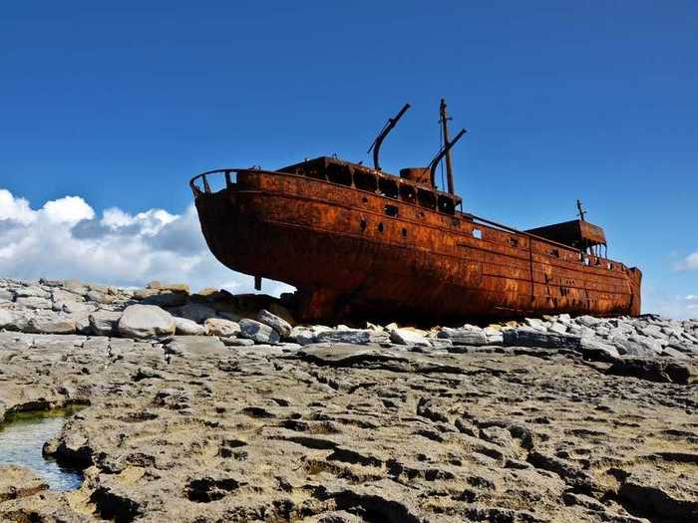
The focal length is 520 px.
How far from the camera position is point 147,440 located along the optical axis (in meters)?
3.88

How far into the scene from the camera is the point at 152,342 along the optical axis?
10883 mm

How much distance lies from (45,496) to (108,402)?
8.35 ft

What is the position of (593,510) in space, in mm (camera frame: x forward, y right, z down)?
(2584, 1215, 1237)

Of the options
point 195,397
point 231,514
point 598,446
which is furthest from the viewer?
point 195,397

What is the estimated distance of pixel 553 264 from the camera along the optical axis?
21.2 metres

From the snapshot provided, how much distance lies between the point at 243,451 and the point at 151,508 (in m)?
0.91

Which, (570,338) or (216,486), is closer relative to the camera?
(216,486)

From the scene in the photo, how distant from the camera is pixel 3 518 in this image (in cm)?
260

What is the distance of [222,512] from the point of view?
2547mm

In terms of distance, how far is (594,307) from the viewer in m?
23.8

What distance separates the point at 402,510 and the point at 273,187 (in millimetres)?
11917

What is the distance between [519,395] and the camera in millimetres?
6078

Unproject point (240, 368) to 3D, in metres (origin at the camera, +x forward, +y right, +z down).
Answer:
(8.12, -1.69, 1.67)

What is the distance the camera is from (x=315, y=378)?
7320 mm

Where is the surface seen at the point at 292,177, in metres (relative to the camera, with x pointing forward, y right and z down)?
(13.88, -1.50, -2.23)

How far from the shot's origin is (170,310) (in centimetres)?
1420

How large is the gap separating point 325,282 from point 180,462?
11421 millimetres

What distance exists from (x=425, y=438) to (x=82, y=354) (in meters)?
7.30

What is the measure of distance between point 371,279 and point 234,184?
4703 mm

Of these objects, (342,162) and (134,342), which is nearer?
(134,342)

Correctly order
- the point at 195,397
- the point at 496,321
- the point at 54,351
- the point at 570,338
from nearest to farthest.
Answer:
1. the point at 195,397
2. the point at 54,351
3. the point at 570,338
4. the point at 496,321
